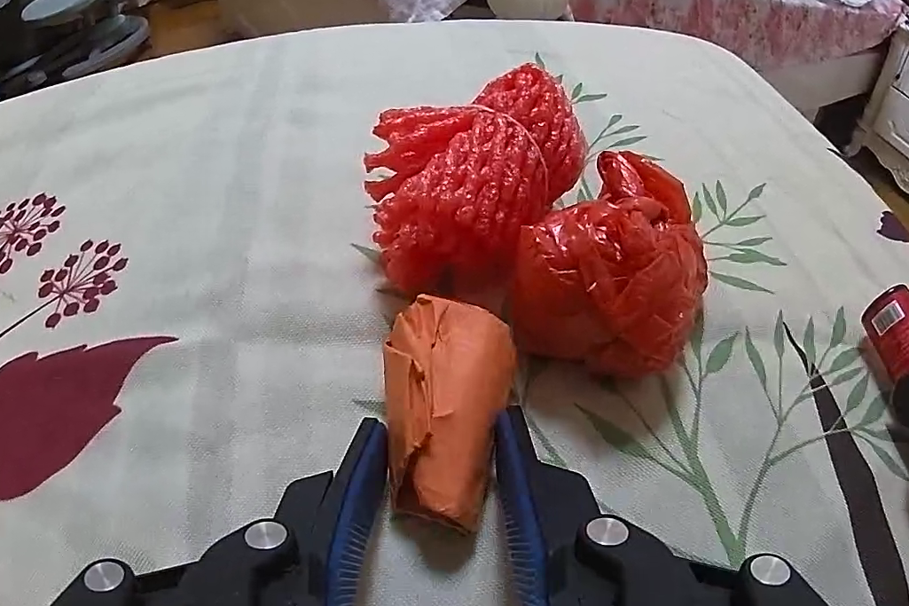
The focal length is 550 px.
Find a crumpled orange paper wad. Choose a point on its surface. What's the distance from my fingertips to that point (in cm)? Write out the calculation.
Where the fingertips would meet: at (434, 439), depth: about 13.1 cm
Crumpled orange paper wad: at (444, 400), depth: about 11.7 cm
Forward = object depth - fingertip depth = 11.7 - 13.1 = -1.4 cm
Right of the fingertips: about 0.2 cm
Down from the fingertips: about -1.2 cm
Distance = sqrt(forward^2 + right^2 + down^2) = sqrt((-1.4)^2 + 0.2^2 + (-1.2)^2) = 1.9 cm
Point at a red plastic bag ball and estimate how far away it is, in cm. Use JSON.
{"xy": [609, 278], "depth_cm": 12.1}
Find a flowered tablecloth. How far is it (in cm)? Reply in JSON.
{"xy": [121, 161], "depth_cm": 21.9}
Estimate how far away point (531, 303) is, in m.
0.132
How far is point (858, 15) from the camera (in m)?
0.940
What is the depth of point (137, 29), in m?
1.810
